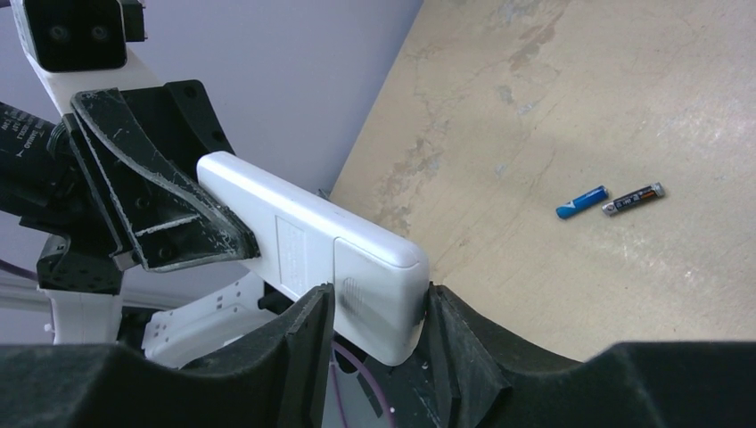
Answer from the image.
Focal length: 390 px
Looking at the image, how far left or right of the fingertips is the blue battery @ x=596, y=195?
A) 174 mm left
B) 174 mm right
B)
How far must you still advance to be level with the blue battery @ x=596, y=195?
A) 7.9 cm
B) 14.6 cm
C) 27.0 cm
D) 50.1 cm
B)
